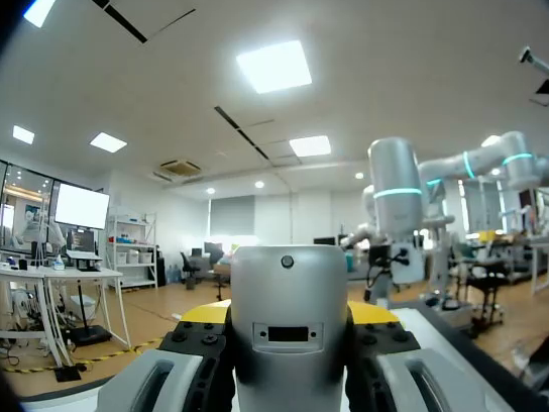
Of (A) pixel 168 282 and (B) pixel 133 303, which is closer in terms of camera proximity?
(B) pixel 133 303

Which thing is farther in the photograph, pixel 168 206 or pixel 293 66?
pixel 168 206

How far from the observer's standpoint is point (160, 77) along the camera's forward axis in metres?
1.725

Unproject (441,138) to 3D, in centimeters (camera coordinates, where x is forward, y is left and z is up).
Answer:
(271.1, -282.4, 119.2)

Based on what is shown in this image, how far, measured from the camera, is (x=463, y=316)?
1186 millimetres

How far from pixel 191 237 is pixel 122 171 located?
104.28 inches

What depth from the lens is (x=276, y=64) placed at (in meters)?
1.658

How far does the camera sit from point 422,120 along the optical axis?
7.800 ft

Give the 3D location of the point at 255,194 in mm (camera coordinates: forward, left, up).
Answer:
(5642, 494, 306)

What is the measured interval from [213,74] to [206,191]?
12.735 ft

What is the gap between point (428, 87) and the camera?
170.8 centimetres

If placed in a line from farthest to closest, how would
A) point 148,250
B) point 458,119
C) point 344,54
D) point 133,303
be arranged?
point 148,250, point 133,303, point 458,119, point 344,54

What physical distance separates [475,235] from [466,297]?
2.757m

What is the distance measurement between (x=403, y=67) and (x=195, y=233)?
595.1cm

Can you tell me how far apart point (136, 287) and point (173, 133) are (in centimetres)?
335.8

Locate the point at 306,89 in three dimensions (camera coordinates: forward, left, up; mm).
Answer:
(2118, -329, 1305)

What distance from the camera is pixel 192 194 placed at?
218.80 inches

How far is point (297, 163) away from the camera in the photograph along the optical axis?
13.685ft

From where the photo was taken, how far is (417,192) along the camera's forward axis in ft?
1.111

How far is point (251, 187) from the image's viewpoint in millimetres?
5298

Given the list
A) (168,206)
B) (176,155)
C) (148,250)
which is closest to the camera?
(176,155)

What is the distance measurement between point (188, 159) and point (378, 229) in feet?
13.096
